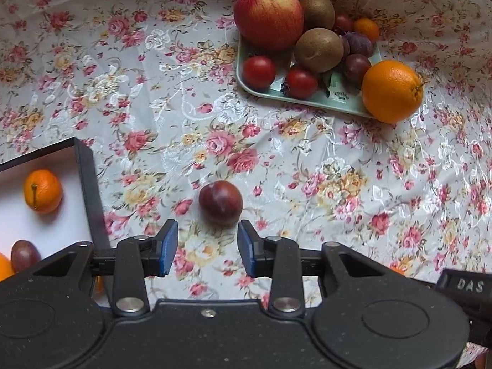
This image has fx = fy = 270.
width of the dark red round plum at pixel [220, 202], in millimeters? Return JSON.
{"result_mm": 35}
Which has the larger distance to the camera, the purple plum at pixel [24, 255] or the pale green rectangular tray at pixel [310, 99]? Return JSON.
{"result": "pale green rectangular tray"}
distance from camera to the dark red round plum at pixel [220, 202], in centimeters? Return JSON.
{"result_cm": 21.0}
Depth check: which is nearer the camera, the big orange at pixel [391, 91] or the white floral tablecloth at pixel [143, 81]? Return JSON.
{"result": "big orange"}
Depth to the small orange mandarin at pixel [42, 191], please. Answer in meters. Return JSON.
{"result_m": 0.206}
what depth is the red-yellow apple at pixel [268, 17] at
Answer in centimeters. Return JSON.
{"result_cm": 22.2}
